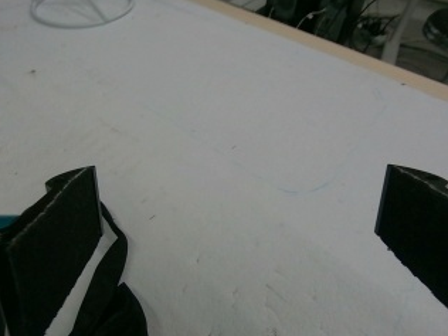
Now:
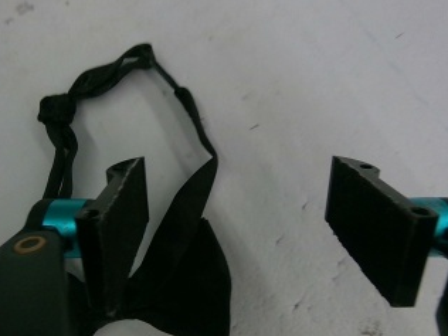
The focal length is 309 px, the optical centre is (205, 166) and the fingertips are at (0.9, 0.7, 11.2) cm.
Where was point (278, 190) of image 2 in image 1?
[176, 253]
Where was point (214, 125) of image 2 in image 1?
[124, 222]
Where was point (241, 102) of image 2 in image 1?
[141, 204]
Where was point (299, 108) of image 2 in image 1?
[181, 199]
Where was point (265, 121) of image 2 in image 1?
[159, 212]
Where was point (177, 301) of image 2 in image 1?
out of view
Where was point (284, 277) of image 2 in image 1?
[193, 315]
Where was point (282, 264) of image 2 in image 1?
[190, 305]
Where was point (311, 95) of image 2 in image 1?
[186, 190]
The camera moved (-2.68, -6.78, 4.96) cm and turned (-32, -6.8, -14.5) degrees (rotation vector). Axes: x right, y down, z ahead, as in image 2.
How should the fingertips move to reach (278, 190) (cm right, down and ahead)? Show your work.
Same point in image 1: (176, 253)
Lens distortion: small
With the camera's turn undone = (176, 253) rotated by (32, 6.8, 14.5) degrees = (215, 72)
Shift in y = 72 − 190 = -118 px
Pixels from centre = 72 − 166 = -94 px
Depth = (focal length × move down − pixels from centre × move ahead) / shift = (309 × (-6.78) − (-94) × 4.96) / (-118) = (-2095.02 − (-466.24)) / (-118) = -1628.78 / (-118) = 13.8 cm
Right of the camera = (x − centre x) × depth / focal length = (278 − 205) × 13.8 / 309 = 3.3 cm
Down from the camera = (y − centre y) × depth / focal length = (190 − 166) × 13.8 / 309 = 1.1 cm
From the fingertips = (right, down, depth) − fingertips = (3.3, 1.1, 13.8) − (0.9, 0.7, 11.2) = (2.4, 0.4, 2.6) cm
Between the fingers? no
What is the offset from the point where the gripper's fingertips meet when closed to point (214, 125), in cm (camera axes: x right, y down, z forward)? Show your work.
Same point in image 1: (124, 222)
Lens distortion: small
With the camera's turn undone = (124, 222) rotated by (32, 6.8, 14.5) degrees = (169, 26)
Shift in y = 26 − 125 = -99 px
Pixels from centre = 26 − 166 = -140 px
Depth = (focal length × move down − pixels from centre × move ahead) / shift = (309 × (-6.78) − (-140) × 4.96) / (-99) = (-2095.02 − (-694.4)) / (-99) = -1400.62 / (-99) = 14.1 cm
Right of the camera = (x − centre x) × depth / focal length = (214 − 205) × 14.1 / 309 = 0.4 cm
Down from the camera = (y − centre y) × depth / focal length = (125 − 166) × 14.1 / 309 = -1.9 cm
From the fingertips = (right, down, depth) − fingertips = (0.4, -1.9, 14.1) − (0.9, 0.7, 11.2) = (-0.5, -2.6, 2.9) cm
Between the fingers? no
